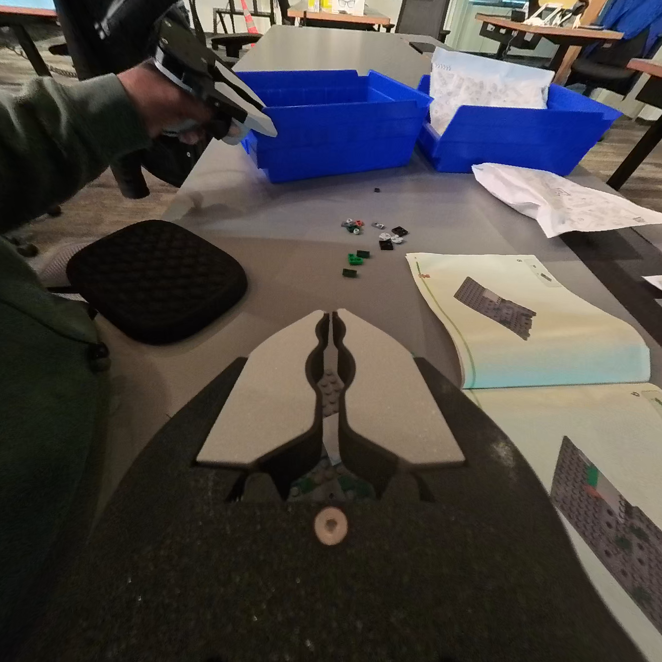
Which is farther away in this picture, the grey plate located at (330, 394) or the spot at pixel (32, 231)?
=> the spot at pixel (32, 231)
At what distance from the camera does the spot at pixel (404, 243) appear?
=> 37.0 centimeters
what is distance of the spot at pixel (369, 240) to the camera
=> 36.8 centimeters
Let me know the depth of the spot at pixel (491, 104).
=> 55.6 centimeters
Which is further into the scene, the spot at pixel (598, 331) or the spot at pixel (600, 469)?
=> the spot at pixel (598, 331)
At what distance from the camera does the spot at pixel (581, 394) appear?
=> 23.7 centimeters
